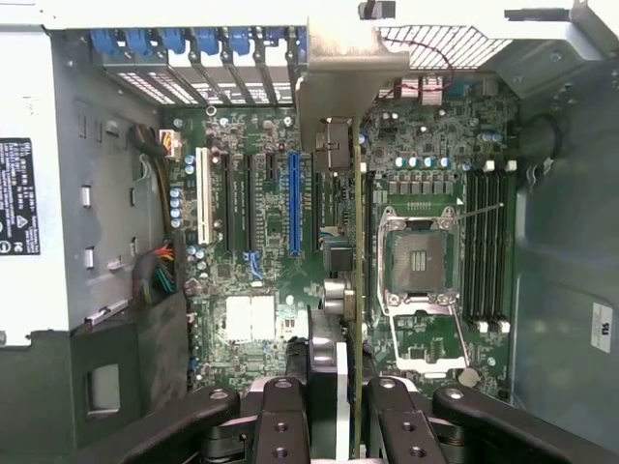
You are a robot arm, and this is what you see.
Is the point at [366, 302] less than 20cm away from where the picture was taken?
no
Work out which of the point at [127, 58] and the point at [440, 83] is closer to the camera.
the point at [127, 58]
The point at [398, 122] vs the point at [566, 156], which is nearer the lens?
the point at [566, 156]
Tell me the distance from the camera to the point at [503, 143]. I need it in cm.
34.8cm
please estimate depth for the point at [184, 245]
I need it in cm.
35.1cm
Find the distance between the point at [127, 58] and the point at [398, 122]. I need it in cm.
22.4cm
